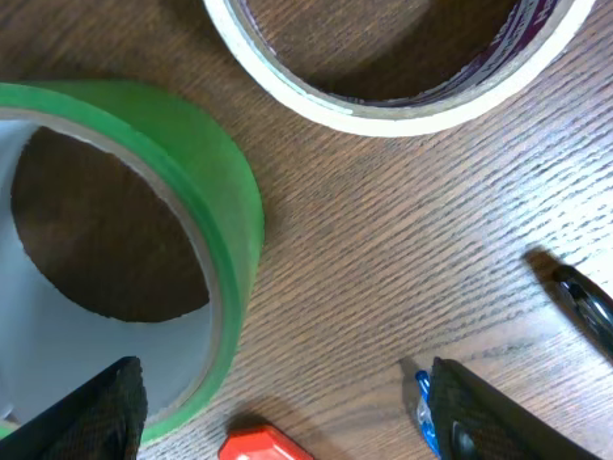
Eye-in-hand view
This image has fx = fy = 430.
Query: How far past the fingertips, in the pointing direction, is the green tape roll at pixel (123,117)? I need it in m.
Result: 0.010
Query: Please say if the green tape roll at pixel (123,117) is on the left or right of the tool.
Result: left
Query: Determine the vertical component, in the gripper camera image, of the green tape roll at pixel (123,117)'s offset from the gripper's pointing line. I need it in m.
Result: up 0.056
